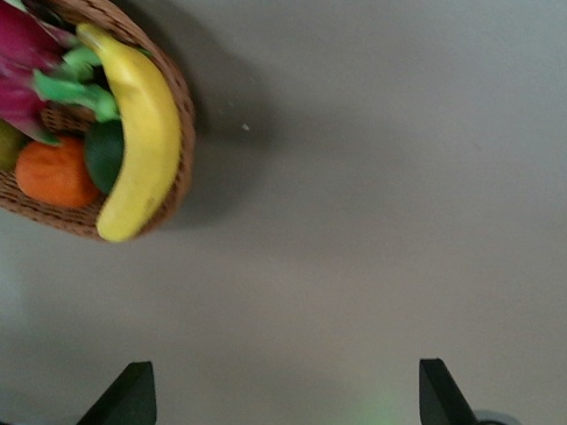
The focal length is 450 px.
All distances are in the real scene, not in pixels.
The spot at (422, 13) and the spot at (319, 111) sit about 0.118m from each other.
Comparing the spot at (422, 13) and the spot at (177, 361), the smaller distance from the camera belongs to the spot at (422, 13).
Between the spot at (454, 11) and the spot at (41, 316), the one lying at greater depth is the spot at (41, 316).
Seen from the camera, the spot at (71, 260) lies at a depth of 0.593m.
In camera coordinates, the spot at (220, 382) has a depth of 0.629m.
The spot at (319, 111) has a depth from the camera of 0.407m.
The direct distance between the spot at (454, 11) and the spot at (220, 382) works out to 0.534m.
